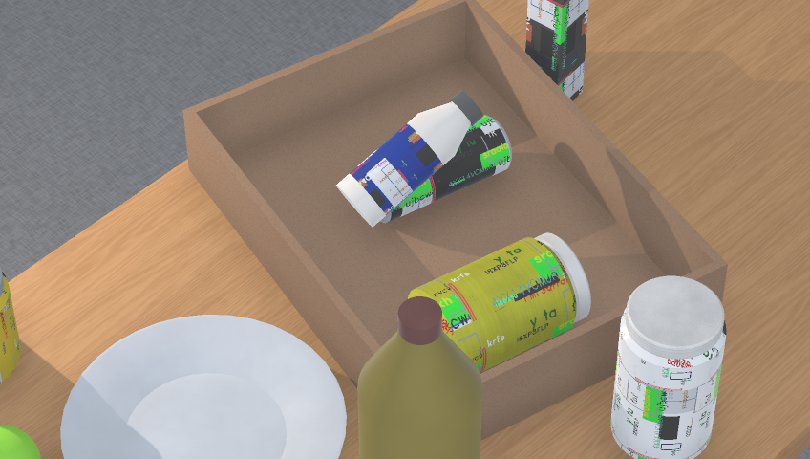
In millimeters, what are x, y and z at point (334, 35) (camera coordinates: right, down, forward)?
(-95, -262, 3095)

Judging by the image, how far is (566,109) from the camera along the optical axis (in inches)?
79.76

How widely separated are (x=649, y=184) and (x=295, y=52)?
1187mm

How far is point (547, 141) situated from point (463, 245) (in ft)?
0.475

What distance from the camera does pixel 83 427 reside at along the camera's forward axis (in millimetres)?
1855

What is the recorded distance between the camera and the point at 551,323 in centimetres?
188.3

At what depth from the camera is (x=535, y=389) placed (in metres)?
1.860

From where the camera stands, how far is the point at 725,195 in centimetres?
205.3

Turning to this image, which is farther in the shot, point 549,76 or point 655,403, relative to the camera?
point 549,76

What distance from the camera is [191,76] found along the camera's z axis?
3042 millimetres

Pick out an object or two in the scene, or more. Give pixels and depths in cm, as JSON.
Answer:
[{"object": "bottle", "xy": [409, 158], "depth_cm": 194.3}]

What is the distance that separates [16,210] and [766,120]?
3.676 feet

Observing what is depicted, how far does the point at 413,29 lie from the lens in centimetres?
210.7

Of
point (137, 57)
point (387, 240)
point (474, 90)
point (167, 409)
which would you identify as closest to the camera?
point (167, 409)

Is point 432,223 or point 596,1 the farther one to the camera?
point 596,1

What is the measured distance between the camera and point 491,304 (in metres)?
1.855

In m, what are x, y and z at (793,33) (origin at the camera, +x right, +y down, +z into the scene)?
(0.374, -0.188, 2.200)

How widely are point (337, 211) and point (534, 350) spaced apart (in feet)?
0.936
